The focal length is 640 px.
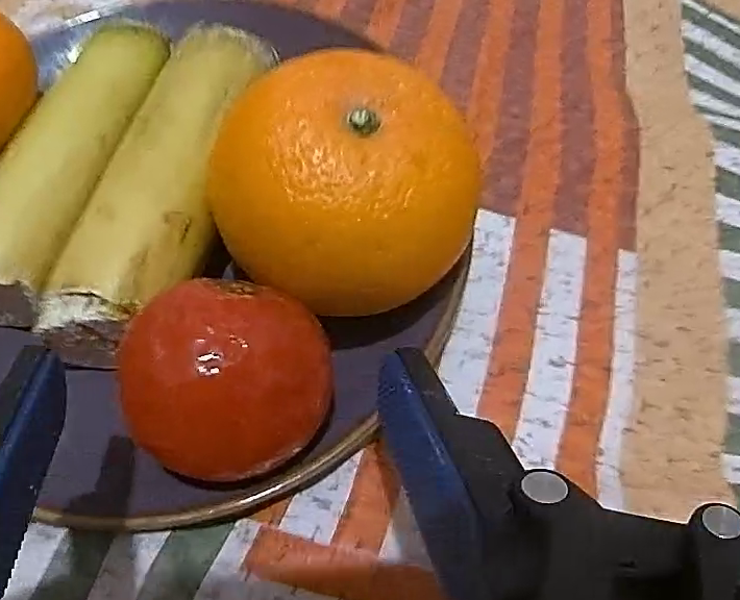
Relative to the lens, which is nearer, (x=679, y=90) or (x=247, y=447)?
(x=247, y=447)

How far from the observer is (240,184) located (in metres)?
0.143

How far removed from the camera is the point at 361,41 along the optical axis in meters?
0.211

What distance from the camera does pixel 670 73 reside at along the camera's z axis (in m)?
0.256

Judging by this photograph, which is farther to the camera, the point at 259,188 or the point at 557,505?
the point at 259,188

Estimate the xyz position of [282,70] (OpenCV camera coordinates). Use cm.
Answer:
(-2.0, -5.6, 14.9)

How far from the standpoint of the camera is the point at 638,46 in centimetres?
25.9

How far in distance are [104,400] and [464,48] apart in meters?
0.187

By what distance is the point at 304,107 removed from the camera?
0.459 feet

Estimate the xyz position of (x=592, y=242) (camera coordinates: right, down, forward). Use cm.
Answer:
(7.1, -1.6, 19.5)

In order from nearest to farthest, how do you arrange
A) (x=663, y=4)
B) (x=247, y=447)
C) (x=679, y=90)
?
(x=247, y=447) < (x=679, y=90) < (x=663, y=4)

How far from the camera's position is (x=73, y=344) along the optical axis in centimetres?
15.3

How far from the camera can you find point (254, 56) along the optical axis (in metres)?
0.187

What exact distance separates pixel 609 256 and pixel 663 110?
0.085 meters

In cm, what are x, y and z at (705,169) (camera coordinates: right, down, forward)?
(12.8, -4.2, 21.5)

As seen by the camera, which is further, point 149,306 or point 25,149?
point 25,149

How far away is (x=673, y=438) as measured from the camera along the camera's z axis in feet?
0.533

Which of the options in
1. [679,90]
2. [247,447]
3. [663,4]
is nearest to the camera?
[247,447]

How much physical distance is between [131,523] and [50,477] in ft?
0.085

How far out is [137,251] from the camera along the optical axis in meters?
0.150

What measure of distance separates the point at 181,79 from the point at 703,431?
0.184 meters

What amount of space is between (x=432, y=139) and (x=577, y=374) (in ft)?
0.252

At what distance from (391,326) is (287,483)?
0.049 m
